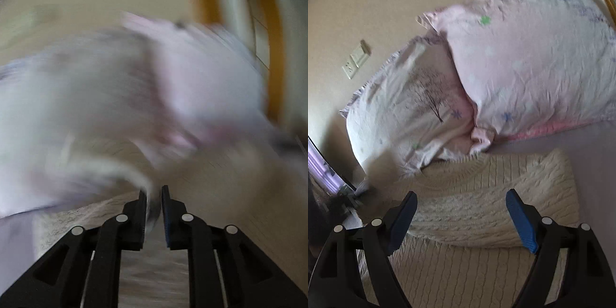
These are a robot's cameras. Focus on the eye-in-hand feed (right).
Of the surface at (362, 131) and the surface at (436, 77), the one nearer the lens is the surface at (436, 77).
The distance between the camera and the surface at (367, 117) comes out to 13.7 inches.
The distance from the camera to the surface at (426, 220) is 11.8 inches.
Of the surface at (383, 109) and the surface at (500, 45), the shallower in depth is the surface at (500, 45).
The scene depth at the surface at (483, 156) is 12.5 inches.
The surface at (436, 77) and the surface at (426, 220) are 12.8 inches apart.
A straight line from the surface at (383, 109) to the surface at (500, 45) would be 12.1 inches long.
